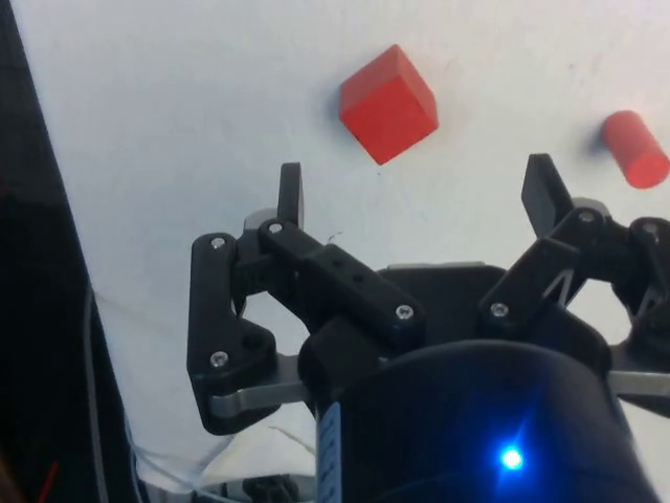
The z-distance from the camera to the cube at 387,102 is 0.412 metres.
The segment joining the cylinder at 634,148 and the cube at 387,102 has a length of 0.169 metres.
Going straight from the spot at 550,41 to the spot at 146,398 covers 0.547 metres.
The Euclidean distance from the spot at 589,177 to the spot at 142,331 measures 0.442 metres.
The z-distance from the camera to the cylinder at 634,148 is 0.429 metres.
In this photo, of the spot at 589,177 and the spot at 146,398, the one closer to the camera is the spot at 589,177.
